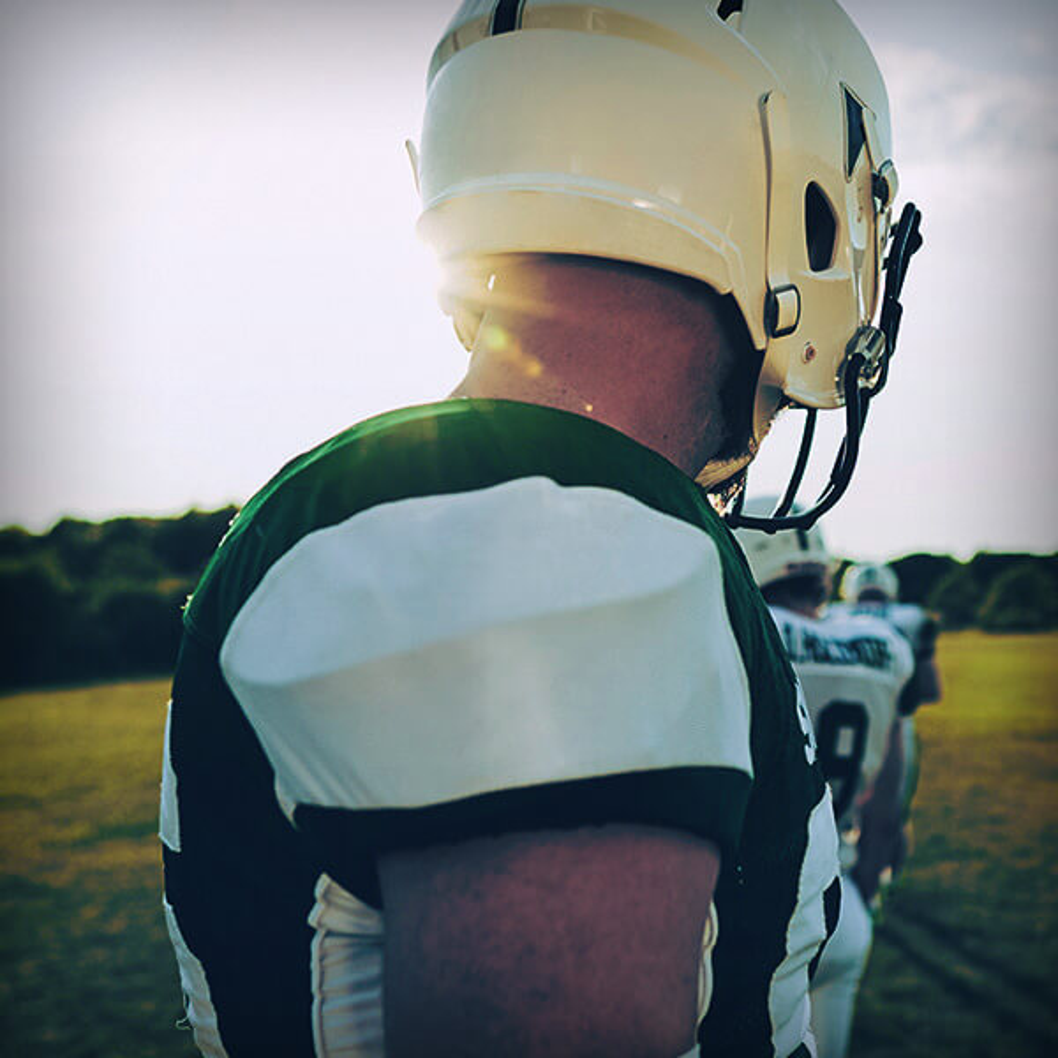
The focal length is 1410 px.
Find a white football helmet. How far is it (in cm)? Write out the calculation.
Pixel: (782, 547)
Endpoints: (736, 528), (827, 572)
Span in pixels = sqrt((827 - 736)^2 + (572 - 528)^2) = 101 px
Real span: about 20.0 cm
Distance from the camera = focal length * real span / span in pixels = 1410 * 20.0 / 101 = 279.2 cm
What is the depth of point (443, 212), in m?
1.33
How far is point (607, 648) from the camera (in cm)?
106.7
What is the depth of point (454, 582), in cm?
106.6
